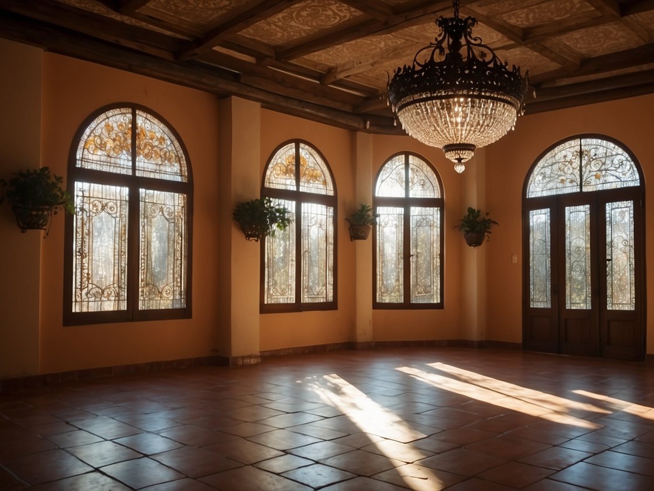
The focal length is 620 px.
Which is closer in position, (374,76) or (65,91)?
(65,91)

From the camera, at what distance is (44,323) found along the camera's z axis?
19.9 feet

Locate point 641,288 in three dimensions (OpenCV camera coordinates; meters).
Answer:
(3.90, 0.53, 7.69)

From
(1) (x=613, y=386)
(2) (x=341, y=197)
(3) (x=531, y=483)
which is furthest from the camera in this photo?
(2) (x=341, y=197)

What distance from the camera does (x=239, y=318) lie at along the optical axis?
7.51 metres

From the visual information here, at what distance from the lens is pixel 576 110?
836cm

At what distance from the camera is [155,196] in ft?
23.1

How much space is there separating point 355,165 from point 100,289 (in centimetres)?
421

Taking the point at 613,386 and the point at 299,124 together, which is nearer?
the point at 613,386

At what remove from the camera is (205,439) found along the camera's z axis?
13.4ft

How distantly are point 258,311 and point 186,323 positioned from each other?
94cm

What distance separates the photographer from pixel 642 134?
7766 millimetres

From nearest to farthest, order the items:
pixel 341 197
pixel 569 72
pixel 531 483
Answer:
pixel 531 483 → pixel 569 72 → pixel 341 197

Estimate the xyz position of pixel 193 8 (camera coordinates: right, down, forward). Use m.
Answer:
(-1.25, -2.21, 5.81)

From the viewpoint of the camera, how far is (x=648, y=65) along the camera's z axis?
723 centimetres

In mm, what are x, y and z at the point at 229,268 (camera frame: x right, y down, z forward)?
(-1176, 280, 7466)

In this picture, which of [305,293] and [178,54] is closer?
[178,54]

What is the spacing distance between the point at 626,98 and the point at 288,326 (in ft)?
17.3

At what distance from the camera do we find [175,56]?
6814 mm

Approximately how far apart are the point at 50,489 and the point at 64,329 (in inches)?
131

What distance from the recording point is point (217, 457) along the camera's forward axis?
3.69 meters

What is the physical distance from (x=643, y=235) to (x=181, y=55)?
5.91 metres

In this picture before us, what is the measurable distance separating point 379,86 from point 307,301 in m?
3.09
